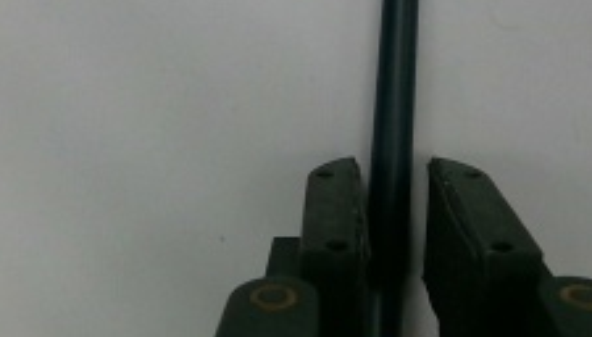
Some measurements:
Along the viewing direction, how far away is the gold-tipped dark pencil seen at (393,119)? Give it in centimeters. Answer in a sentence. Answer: The camera sees the gold-tipped dark pencil seen at (393,119) at a depth of 9.6 centimeters.
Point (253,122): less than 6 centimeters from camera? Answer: No
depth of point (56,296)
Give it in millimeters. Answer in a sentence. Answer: The range from the camera to point (56,296) is 119 millimeters.
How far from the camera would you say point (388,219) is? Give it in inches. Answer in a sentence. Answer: Relative to the camera, point (388,219) sits at a depth of 3.6 inches.
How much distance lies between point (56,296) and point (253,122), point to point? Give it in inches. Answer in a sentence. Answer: The distance of point (56,296) from point (253,122) is about 2.1 inches.
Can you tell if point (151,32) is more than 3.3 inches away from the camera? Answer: Yes
